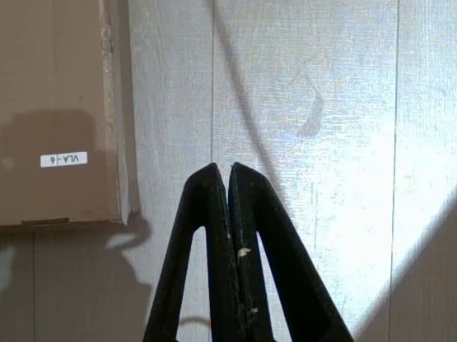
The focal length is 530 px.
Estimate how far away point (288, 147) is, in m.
0.663
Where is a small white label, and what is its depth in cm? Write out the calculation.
Location: (62, 159)
Opposite edges: (39, 161), (88, 157)
Apparent size = √((88 - 39)² + (161 - 157)²) = 49 px
Real size ≈ 4.6 cm
Depth = focal length · real size / apparent size = 530 · 4.6 / 49 = 49.8 cm
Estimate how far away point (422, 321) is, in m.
0.637
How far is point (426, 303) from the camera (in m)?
0.638
